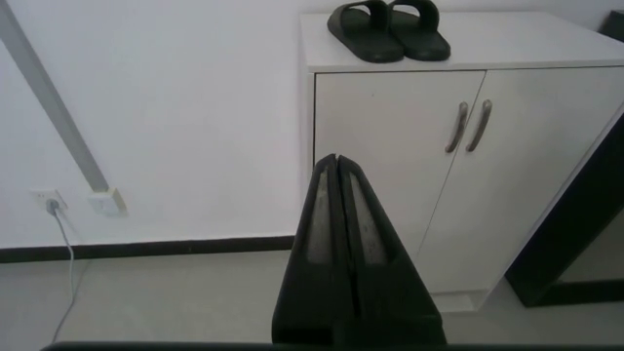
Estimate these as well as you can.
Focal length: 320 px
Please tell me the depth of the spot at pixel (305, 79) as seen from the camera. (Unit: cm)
48.0 centimeters.
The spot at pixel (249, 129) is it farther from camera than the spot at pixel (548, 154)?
Yes.
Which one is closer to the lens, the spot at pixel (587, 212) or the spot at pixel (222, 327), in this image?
The spot at pixel (587, 212).
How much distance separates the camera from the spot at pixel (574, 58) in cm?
50.5 centimeters.
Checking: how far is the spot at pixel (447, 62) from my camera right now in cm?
48.6 centimeters.
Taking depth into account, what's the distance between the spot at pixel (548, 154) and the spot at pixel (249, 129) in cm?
69.6 centimeters.
